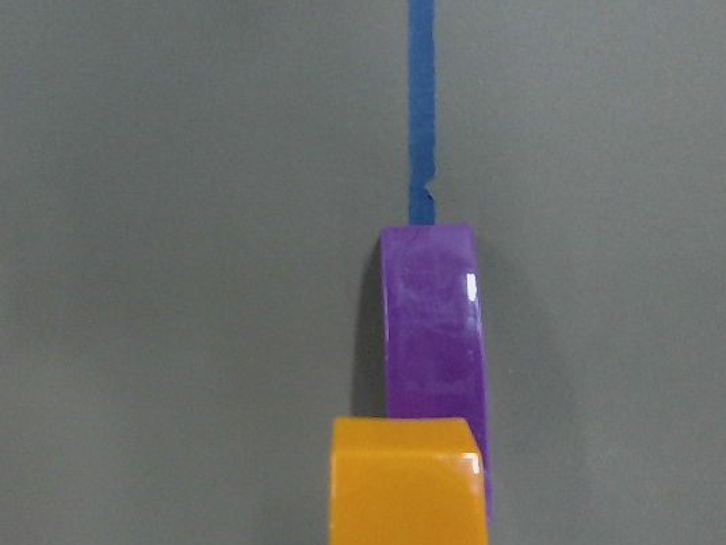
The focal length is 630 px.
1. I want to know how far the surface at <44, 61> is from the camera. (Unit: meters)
0.240m.
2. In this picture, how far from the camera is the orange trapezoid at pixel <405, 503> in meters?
0.128m.
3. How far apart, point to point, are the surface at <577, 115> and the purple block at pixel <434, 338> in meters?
0.102m.
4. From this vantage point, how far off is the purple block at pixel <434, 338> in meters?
0.195m.
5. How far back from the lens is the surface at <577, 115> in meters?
0.231m.
